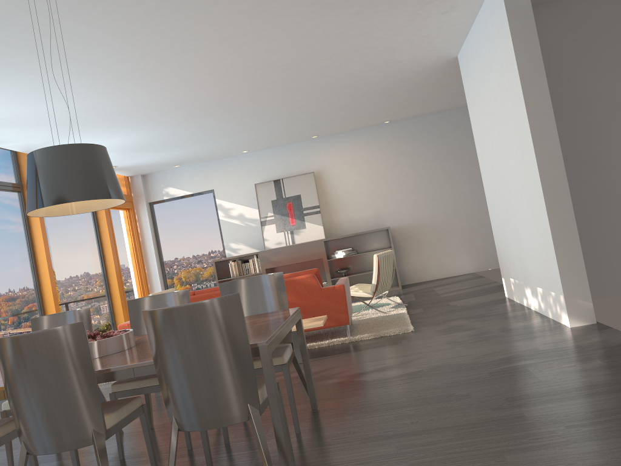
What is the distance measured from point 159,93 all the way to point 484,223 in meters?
6.67

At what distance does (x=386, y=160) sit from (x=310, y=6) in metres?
6.03

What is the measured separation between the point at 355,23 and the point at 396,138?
537 cm

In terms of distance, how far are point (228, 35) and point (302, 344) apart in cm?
296

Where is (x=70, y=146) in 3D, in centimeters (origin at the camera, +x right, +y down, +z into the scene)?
(-138, -47, 309)

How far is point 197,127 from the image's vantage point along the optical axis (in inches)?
317

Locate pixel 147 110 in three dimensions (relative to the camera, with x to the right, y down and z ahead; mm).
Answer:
(-2044, -1475, 6752)

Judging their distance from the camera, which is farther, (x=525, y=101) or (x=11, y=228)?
(x=11, y=228)

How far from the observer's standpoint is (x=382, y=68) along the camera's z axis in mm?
6869

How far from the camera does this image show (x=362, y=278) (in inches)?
408

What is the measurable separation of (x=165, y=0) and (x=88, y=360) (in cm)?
283

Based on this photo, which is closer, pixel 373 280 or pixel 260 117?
pixel 373 280

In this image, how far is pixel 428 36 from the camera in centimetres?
600

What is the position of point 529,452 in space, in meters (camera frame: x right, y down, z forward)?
(1.00, 1.02, 2.45)

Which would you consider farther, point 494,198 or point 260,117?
point 260,117

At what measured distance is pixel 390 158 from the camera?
10.5 meters

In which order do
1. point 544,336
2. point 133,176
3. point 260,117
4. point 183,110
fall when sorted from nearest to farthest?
point 544,336 < point 183,110 < point 260,117 < point 133,176

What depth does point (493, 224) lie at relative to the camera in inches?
265

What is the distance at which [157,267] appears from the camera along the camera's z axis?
10869 millimetres

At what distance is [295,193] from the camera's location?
10496 millimetres

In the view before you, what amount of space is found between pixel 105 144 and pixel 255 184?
3311 millimetres

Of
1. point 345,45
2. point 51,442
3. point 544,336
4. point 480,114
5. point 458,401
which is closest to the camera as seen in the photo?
point 51,442

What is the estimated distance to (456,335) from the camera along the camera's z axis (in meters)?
5.16
